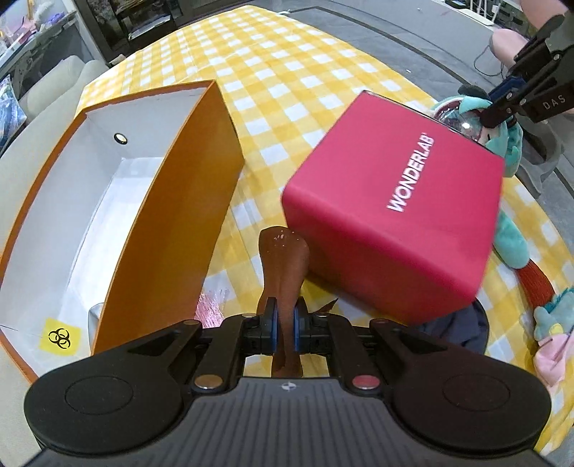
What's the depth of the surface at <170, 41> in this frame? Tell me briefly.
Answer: It's about 53.1 centimetres away.
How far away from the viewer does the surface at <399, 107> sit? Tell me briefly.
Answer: It's roughly 15.5 centimetres from the lens.
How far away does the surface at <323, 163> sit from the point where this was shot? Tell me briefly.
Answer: Looks like 14.1 centimetres.
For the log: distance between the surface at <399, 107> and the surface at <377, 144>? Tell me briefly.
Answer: Straight line: 4.3 centimetres.
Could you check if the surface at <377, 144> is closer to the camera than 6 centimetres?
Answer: no
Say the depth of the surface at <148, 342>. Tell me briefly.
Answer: Roughly 7.3 centimetres.
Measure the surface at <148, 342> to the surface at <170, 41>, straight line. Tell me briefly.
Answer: Straight line: 78.1 centimetres.
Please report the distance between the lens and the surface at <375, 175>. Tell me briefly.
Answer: It's about 13.4 centimetres away.
